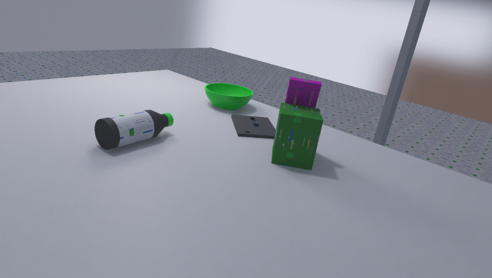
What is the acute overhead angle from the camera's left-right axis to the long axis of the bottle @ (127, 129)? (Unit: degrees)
53
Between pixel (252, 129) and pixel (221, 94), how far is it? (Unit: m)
0.16
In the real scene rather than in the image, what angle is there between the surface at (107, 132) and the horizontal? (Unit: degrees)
90
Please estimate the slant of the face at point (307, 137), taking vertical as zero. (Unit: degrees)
0
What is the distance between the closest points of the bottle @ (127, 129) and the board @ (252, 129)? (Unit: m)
0.15
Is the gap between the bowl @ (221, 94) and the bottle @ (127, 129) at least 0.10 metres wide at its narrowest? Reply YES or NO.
YES.
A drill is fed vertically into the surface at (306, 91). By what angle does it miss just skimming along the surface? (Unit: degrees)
16
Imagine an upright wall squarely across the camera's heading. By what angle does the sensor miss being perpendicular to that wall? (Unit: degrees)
68
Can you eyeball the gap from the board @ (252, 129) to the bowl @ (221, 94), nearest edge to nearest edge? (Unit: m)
0.04
